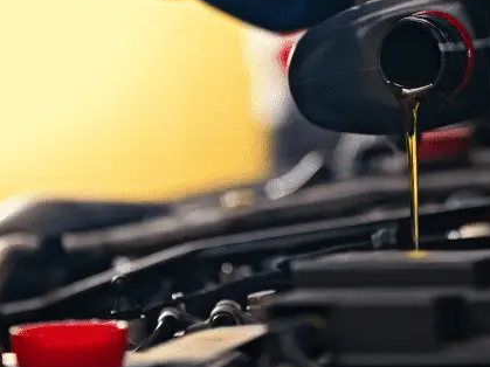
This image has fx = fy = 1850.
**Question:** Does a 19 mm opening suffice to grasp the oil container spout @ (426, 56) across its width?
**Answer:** No

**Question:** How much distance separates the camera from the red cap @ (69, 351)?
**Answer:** 830 mm

